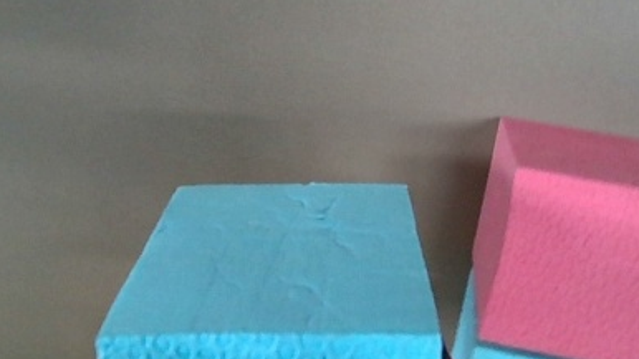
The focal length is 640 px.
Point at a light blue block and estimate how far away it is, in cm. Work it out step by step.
Location: (270, 338)
Endpoints: (98, 338), (439, 332)
Span in pixels = √((439 − 98)² + (338 − 332)²) = 341 px
True span ≈ 5.7 cm
Distance from the camera = focal length × true span / span in pixels = 640 × 5.7 / 341 = 10.7 cm
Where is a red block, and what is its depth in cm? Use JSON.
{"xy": [598, 225], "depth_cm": 18.8}
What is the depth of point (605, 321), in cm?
19.4
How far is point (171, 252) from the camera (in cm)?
13.1
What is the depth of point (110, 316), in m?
0.112
